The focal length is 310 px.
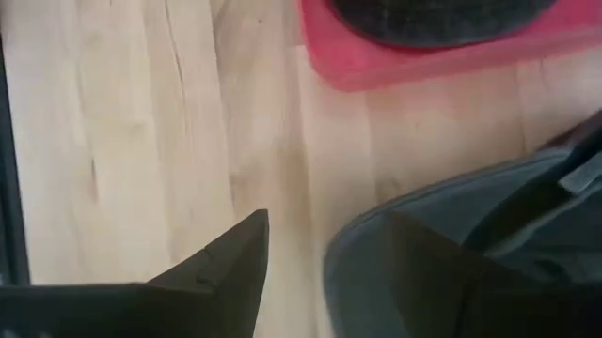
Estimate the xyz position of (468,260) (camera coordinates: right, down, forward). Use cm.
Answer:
(3.9, 2.1, 7.0)

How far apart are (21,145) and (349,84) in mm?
231

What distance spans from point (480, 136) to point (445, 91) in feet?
0.113

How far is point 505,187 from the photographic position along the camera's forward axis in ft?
0.497

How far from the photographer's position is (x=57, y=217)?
0.212 metres

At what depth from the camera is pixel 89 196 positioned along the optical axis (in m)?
0.210

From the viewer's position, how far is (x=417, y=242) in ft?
0.261

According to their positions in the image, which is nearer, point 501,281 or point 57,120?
point 501,281

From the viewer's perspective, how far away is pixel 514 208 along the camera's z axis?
0.514 feet

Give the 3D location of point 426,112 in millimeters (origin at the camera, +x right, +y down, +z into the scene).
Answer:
(78, -36, 186)

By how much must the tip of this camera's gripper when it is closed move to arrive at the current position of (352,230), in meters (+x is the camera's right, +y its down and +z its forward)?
(0.018, 0.014, 0.057)

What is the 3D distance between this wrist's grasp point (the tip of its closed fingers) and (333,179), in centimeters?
8.4

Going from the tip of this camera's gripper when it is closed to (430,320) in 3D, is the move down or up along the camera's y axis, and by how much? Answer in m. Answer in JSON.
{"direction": "down", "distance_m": 0.019}

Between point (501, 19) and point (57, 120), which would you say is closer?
point (501, 19)

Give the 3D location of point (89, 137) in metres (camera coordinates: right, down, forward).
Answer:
(-0.145, -0.023, 0.208)

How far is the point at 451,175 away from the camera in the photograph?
185mm

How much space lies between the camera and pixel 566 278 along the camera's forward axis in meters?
0.158

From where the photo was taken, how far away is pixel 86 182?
21.0cm

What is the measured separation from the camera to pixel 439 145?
0.185 m

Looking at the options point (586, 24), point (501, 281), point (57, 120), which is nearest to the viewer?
point (501, 281)

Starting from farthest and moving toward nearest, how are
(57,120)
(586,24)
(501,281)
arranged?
(57,120) → (586,24) → (501,281)

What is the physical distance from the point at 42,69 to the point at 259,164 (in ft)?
0.547

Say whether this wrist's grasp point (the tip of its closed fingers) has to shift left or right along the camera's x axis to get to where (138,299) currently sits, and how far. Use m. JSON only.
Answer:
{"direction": "left", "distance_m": 0.028}

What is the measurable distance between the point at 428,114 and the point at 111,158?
0.211m

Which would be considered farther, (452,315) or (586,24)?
(586,24)

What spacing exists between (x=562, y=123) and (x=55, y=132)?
12.95 inches

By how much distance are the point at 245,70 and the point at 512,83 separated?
16.5 centimetres
